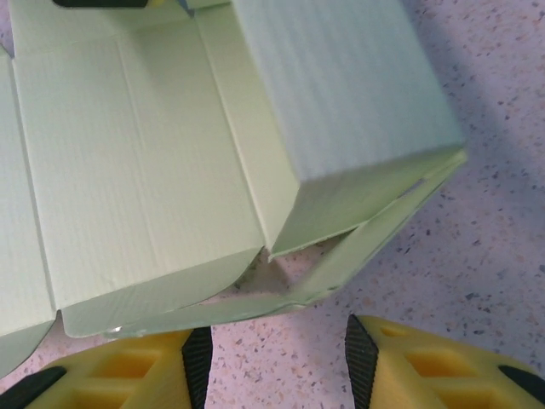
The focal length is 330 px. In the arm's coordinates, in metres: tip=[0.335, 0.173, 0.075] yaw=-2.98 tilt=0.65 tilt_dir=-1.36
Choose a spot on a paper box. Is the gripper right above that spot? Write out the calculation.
Paper box: at (174, 144)
Going straight down, the gripper lands at: (283, 307)
Gap right in the image ≈ -0.057 m
Gap up in the image ≈ 0.083 m
Image right, in the arm's axes = (cos(yaw), sin(yaw)) = (cos(-2.98), sin(-2.98)) = (-0.987, -0.161)
Image up, in the arm's axes = (-sin(yaw), cos(yaw)) = (0.161, -0.987)
Move = gap right × image right + gap up × image up = -0.057 × (-0.987, -0.161) + 0.083 × (0.161, -0.987) = (0.070, -0.073) m
New position = tip + move = (0.335, 0.173) + (0.070, -0.073) = (0.405, 0.100) m
Length of the move = √(0.070² + (-0.073)²) = 0.101 m
Lined up (within 0.02 m)? 0.101 ≥ 0.02, so no
